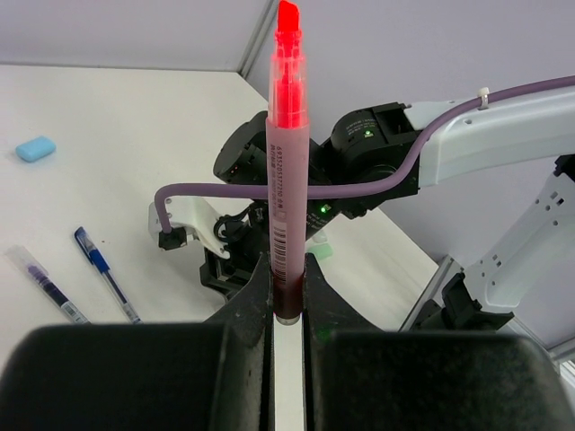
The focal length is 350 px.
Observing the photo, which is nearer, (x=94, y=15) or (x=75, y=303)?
(x=75, y=303)

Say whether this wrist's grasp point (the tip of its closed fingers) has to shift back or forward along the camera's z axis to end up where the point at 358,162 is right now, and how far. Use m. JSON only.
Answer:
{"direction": "forward", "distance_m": 0.127}

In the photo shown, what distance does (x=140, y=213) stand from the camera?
47.4cm

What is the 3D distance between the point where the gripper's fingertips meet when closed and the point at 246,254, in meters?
0.197

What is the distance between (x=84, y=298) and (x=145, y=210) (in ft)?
0.494

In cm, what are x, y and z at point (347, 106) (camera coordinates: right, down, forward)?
(13.3, -27.0, 85.9)

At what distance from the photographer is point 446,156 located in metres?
0.287

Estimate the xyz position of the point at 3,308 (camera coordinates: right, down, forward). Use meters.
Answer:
(-0.270, 0.085, 0.324)

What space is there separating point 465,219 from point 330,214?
0.583 meters

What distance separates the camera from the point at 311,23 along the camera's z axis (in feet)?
2.776

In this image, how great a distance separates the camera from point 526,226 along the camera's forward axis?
0.405m

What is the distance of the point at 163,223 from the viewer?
0.285m

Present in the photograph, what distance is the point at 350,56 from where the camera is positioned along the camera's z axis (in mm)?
816

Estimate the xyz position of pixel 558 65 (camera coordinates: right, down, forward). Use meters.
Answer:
(0.466, -0.267, 0.611)

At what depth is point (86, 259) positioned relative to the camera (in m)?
0.394

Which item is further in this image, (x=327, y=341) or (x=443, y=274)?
(x=443, y=274)

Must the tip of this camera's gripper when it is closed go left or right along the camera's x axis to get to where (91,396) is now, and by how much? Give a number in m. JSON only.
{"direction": "left", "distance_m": 0.016}

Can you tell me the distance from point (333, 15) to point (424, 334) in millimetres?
914

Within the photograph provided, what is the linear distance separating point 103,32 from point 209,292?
529 mm

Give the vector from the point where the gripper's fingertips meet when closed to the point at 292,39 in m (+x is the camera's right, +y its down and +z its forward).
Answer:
(0.002, -0.055, -0.078)

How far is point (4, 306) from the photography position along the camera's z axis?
326 mm

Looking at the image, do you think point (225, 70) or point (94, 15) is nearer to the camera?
point (94, 15)

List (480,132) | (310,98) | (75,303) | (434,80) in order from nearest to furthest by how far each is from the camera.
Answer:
(480,132) < (75,303) < (434,80) < (310,98)

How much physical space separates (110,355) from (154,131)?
0.630m

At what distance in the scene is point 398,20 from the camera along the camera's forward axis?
735 mm

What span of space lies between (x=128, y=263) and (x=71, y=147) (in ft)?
0.673

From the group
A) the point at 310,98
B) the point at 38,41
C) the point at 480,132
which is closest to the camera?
the point at 480,132
